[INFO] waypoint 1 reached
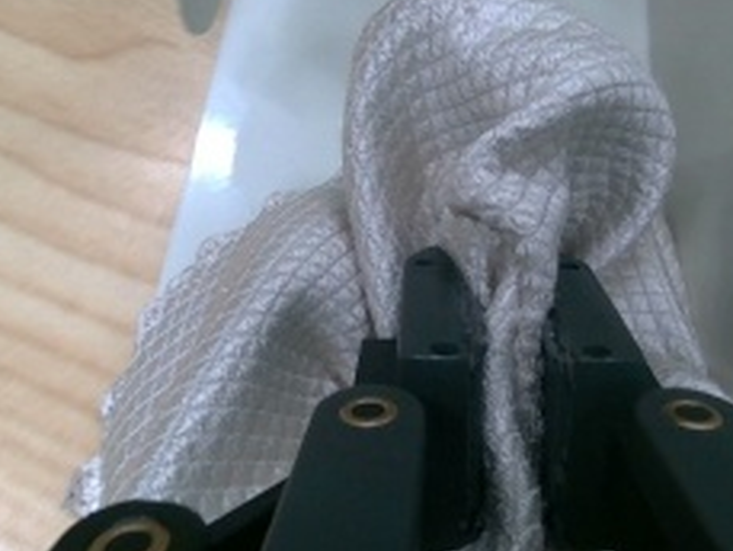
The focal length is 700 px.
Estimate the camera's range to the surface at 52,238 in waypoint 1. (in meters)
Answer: Roughly 0.124 m
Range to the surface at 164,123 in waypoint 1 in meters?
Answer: Roughly 0.134 m
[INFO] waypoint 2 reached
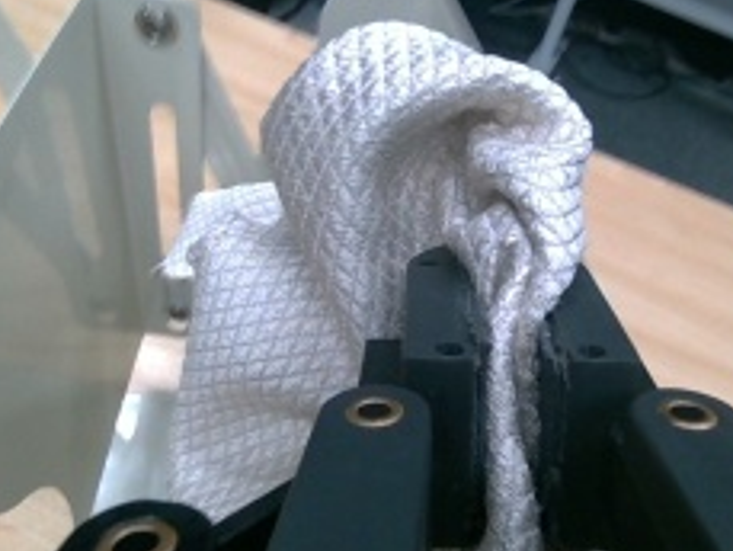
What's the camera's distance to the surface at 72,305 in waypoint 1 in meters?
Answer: Roughly 0.119 m
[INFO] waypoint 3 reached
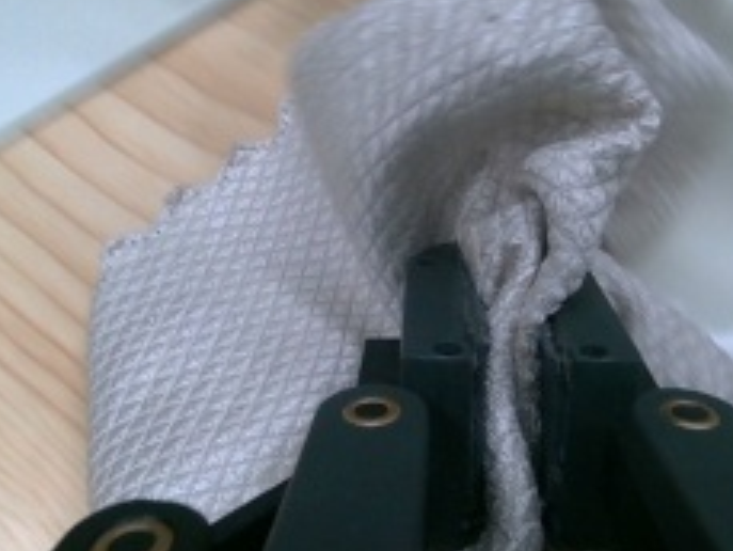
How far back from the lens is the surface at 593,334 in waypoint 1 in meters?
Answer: Roughly 0.079 m
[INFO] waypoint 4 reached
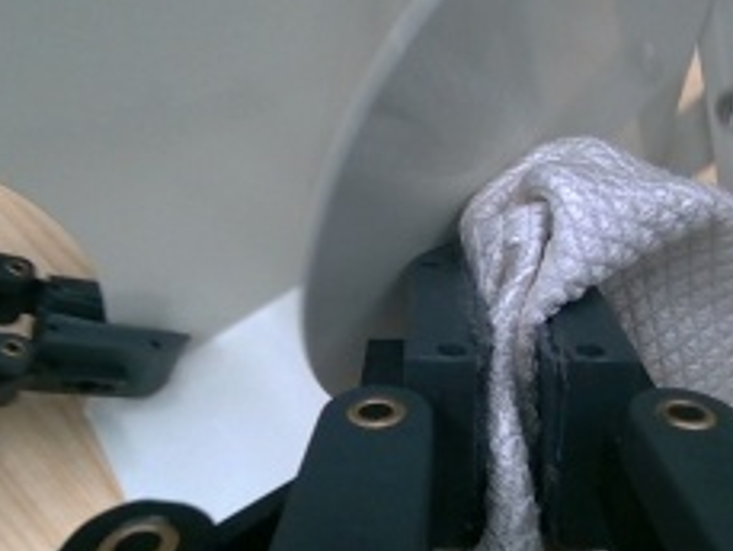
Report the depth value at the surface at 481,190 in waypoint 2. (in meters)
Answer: Roughly 0.099 m
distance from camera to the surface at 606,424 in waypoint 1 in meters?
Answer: Roughly 0.074 m
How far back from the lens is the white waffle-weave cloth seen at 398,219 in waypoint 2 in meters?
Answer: Roughly 0.110 m
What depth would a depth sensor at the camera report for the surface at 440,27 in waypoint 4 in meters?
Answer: Roughly 0.084 m
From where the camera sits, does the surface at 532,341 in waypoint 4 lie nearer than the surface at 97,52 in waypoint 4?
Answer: Yep
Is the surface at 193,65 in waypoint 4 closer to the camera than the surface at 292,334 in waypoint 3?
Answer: Nope
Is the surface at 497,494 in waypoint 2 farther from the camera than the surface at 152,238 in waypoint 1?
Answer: Nope
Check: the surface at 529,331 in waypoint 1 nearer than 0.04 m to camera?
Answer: Nope
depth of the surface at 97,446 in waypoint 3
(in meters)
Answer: Roughly 0.099 m
